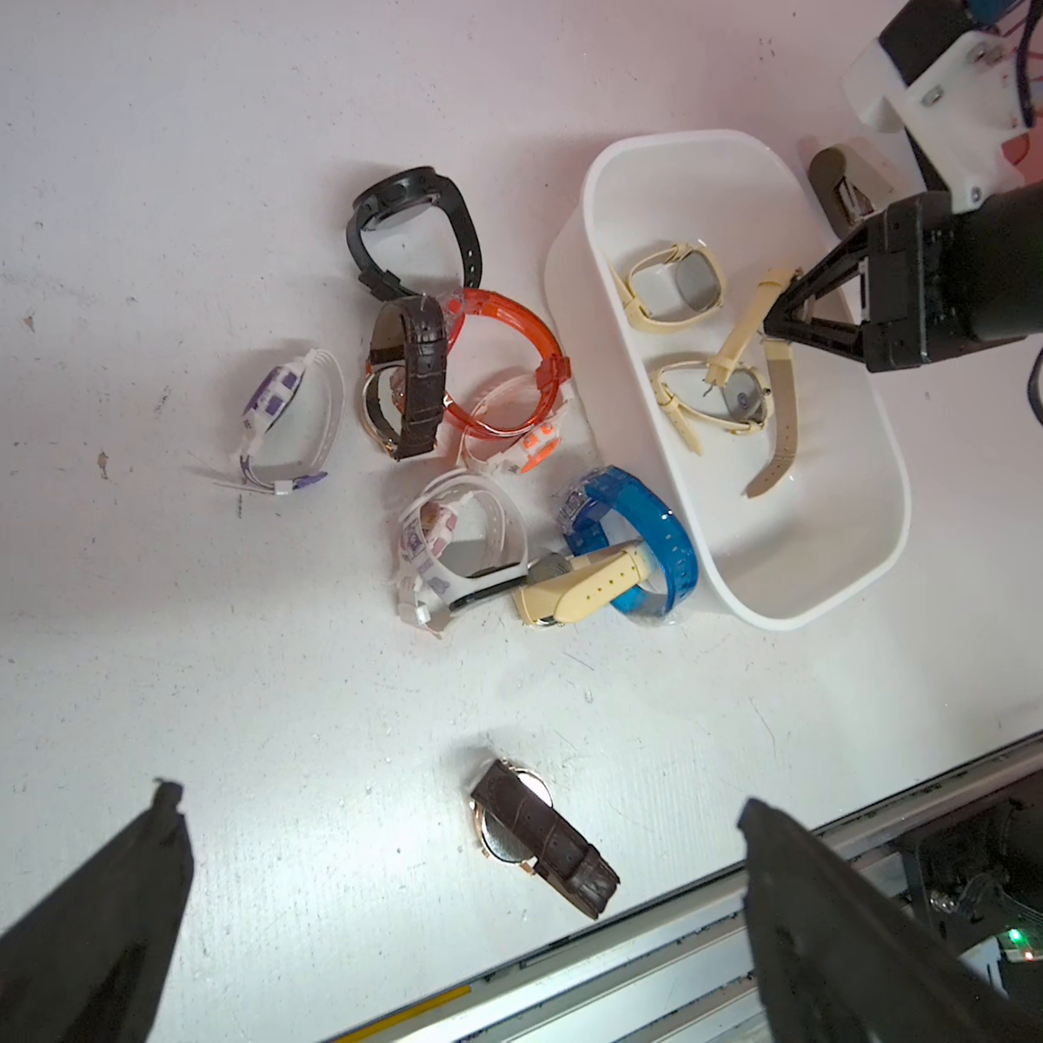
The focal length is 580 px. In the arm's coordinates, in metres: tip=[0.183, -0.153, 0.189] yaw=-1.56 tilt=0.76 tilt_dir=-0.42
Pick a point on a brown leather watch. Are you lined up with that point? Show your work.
Brown leather watch: at (573, 866)
Spot straight below the gripper: (308, 720)
Gap right in the image ≈ 0.098 m
Gap up in the image ≈ -0.051 m
Image right, in the arm's axes = (cos(yaw), sin(yaw)) = (cos(-1.56), sin(-1.56)) = (0.011, -1.000)
Image up, in the arm's axes = (-sin(yaw), cos(yaw)) = (1.000, 0.011)
Move = gap right · image right + gap up · image up = 0.098 · (0.011, -1.000) + (-0.051) · (1.000, 0.011) = (-0.050, -0.099) m
Goal = tip + move = (0.183, -0.153) + (-0.050, -0.099) = (0.133, -0.252) m
Length of the move = √((-0.050)² + (-0.099)²) = 0.111 m
Lined up (within 0.02 m)? 0.111 ≥ 0.02, so no
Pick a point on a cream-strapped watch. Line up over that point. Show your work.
Cream-strapped watch: at (689, 258)
Spot straight below the gripper: (308, 720)
Gap right in the image ≈ 0.217 m
Gap up in the image ≈ 0.249 m
Image right, in the arm's axes = (cos(yaw), sin(yaw)) = (cos(-1.56), sin(-1.56)) = (0.011, -1.000)
Image up, in the arm's axes = (-sin(yaw), cos(yaw)) = (1.000, 0.011)
Move = gap right · image right + gap up · image up = 0.217 · (0.011, -1.000) + 0.249 · (1.000, 0.011) = (0.251, -0.214) m
Goal = tip + move = (0.183, -0.153) + (0.251, -0.214) = (0.434, -0.367) m
Length of the move = √(0.251² + (-0.214)²) = 0.330 m
Lined up already (within 0.02 m)? 0.330 ≥ 0.02, so no
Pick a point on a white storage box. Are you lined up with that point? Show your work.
White storage box: at (793, 548)
Spot straight below the gripper: (308, 720)
Gap right in the image ≈ 0.301 m
Gap up in the image ≈ 0.085 m
Image right, in the arm's axes = (cos(yaw), sin(yaw)) = (cos(-1.56), sin(-1.56)) = (0.011, -1.000)
Image up, in the arm's axes = (-sin(yaw), cos(yaw)) = (1.000, 0.011)
Move = gap right · image right + gap up · image up = 0.301 · (0.011, -1.000) + 0.085 · (1.000, 0.011) = (0.088, -0.300) m
Goal = tip + move = (0.183, -0.153) + (0.088, -0.300) = (0.271, -0.453) m
Length of the move = √(0.088² + (-0.300)²) = 0.313 m
Lined up (within 0.02 m)? 0.313 ≥ 0.02, so no
